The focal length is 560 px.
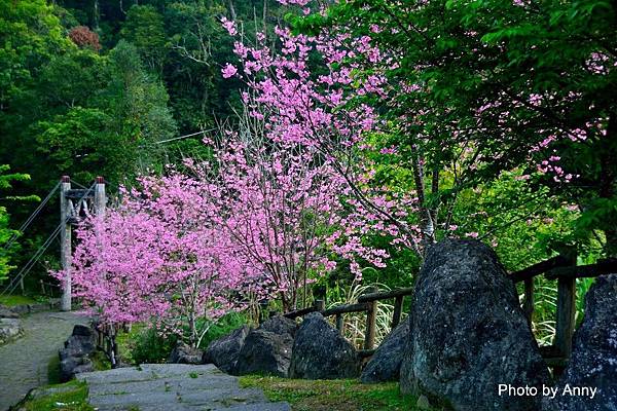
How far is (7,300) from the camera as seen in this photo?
2370 centimetres

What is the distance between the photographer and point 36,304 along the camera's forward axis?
2330cm

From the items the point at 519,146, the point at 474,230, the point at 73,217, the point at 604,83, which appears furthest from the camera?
the point at 73,217

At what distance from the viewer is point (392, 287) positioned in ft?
36.8

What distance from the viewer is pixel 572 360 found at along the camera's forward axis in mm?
2689

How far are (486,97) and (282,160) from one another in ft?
24.9

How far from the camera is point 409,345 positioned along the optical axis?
3883 mm

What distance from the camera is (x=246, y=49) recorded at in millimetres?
7156

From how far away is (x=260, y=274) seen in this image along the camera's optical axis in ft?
34.7

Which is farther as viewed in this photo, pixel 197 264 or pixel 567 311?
pixel 197 264

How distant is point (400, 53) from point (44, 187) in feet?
82.3

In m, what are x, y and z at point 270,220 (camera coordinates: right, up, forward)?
(-0.60, -0.24, 8.92)

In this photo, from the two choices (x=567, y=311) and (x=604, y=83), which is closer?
(x=604, y=83)

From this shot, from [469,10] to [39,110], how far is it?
28582 millimetres

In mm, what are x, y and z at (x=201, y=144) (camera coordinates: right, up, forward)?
(-5410, 3080, 28047)

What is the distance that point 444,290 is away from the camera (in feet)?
12.0

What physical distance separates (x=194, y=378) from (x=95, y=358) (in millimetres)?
7627

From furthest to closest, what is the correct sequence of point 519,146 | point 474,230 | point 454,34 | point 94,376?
point 474,230 > point 94,376 > point 519,146 > point 454,34

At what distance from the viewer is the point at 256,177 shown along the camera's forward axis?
32.0 ft

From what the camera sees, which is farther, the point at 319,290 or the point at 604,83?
the point at 319,290

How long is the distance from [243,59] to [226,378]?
13.1 ft

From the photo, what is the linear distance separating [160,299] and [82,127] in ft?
54.0

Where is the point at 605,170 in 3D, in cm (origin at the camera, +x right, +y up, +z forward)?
(166, 20, 312)
